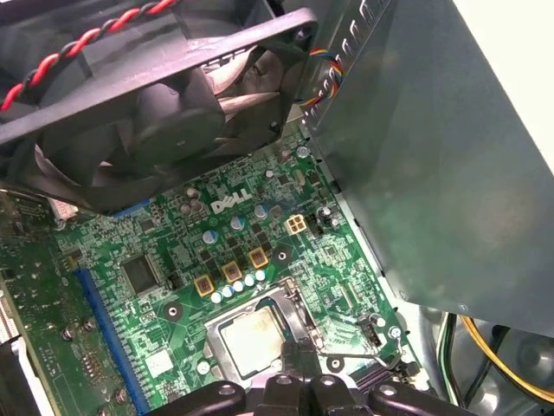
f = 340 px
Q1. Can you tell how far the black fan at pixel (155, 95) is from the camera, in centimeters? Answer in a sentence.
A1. The black fan at pixel (155, 95) sits 11 centimeters from the camera.

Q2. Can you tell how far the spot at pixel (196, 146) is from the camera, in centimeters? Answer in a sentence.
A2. The spot at pixel (196, 146) sits 14 centimeters from the camera.

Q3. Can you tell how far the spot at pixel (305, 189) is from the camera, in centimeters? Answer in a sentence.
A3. The spot at pixel (305, 189) sits 23 centimeters from the camera.

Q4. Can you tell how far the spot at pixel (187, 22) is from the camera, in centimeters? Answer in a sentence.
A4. The spot at pixel (187, 22) sits 8 centimeters from the camera.

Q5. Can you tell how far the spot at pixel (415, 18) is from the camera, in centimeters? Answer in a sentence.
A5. The spot at pixel (415, 18) sits 11 centimeters from the camera.

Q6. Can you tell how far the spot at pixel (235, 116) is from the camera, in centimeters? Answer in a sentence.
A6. The spot at pixel (235, 116) sits 16 centimeters from the camera.

